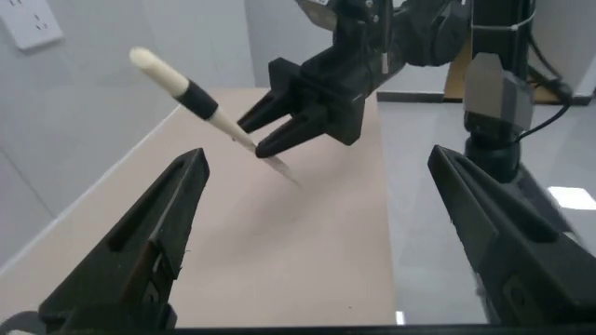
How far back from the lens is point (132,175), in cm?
61.5 centimeters
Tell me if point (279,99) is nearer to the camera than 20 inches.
yes
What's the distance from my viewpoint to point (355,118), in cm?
29.1 centimeters
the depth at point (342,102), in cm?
28.5 centimeters
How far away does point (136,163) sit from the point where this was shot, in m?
0.647 meters
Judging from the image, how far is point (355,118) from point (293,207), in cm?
28.6 centimeters
